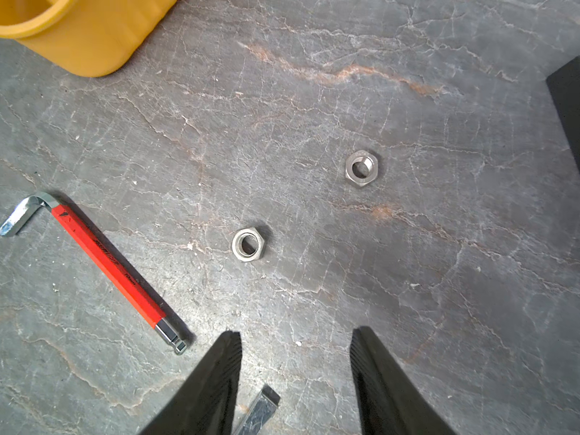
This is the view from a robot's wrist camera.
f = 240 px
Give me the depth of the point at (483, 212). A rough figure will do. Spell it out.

Eighteen centimetres.

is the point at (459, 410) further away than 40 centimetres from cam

No.

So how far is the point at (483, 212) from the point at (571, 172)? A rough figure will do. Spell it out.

Seven centimetres.

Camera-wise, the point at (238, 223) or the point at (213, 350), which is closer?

The point at (213, 350).

